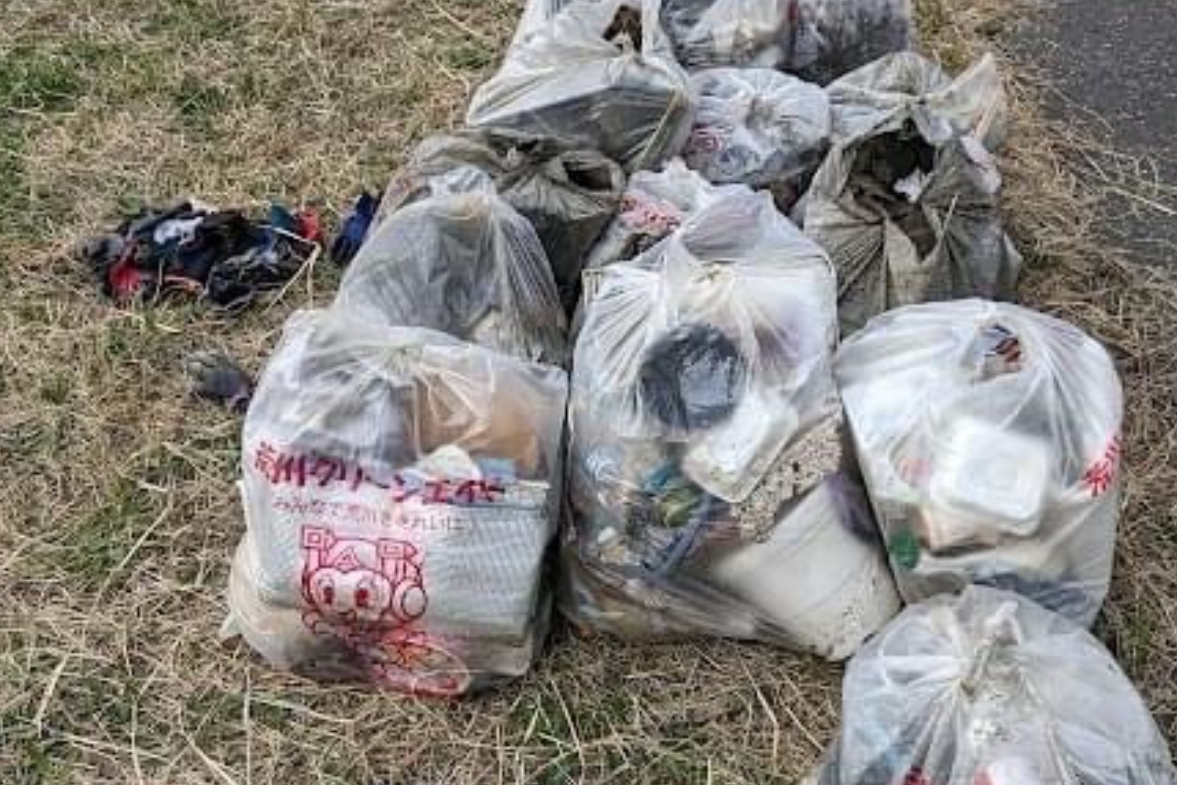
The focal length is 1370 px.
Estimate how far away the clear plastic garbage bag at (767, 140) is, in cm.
256.6
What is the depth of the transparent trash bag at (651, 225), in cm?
225.0
